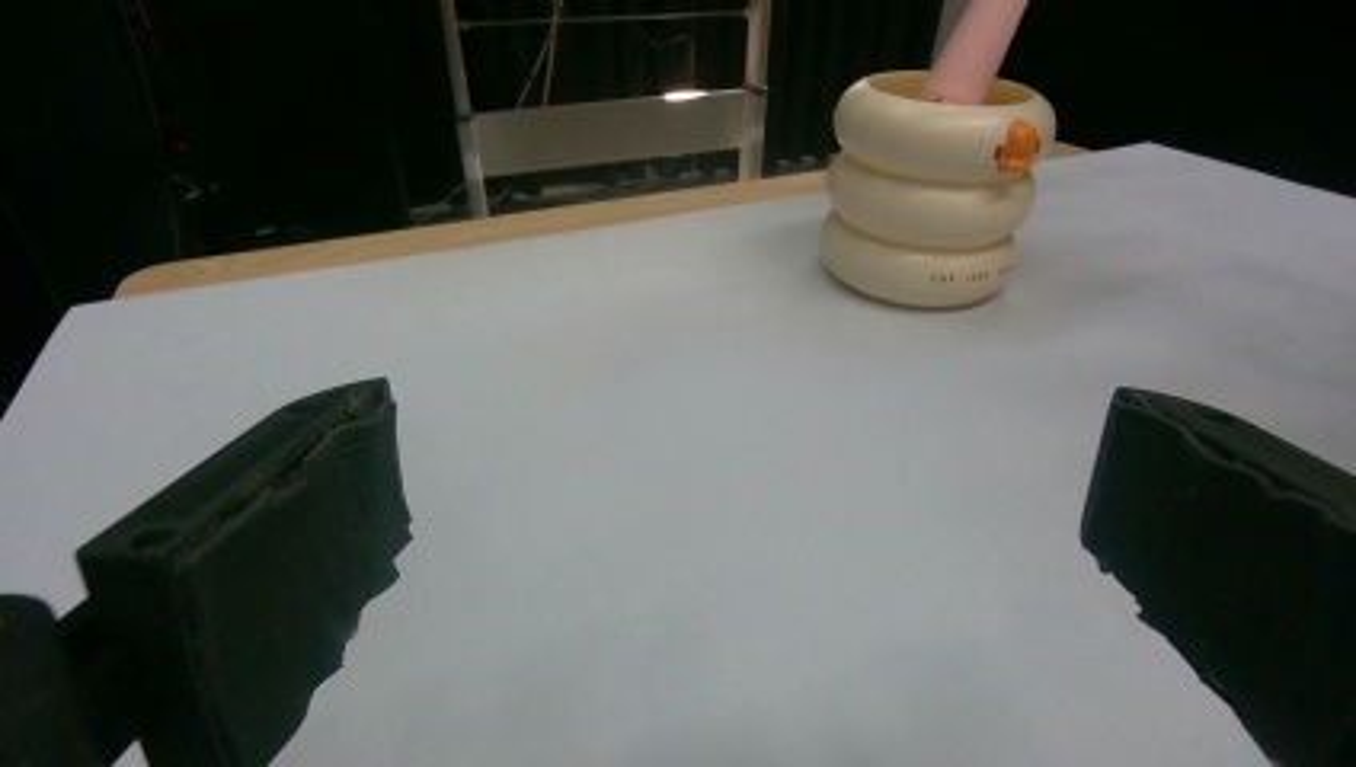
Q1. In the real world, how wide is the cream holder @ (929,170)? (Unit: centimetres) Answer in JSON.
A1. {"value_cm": 9.6}

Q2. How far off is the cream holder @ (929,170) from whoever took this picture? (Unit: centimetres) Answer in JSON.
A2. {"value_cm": 31.3}

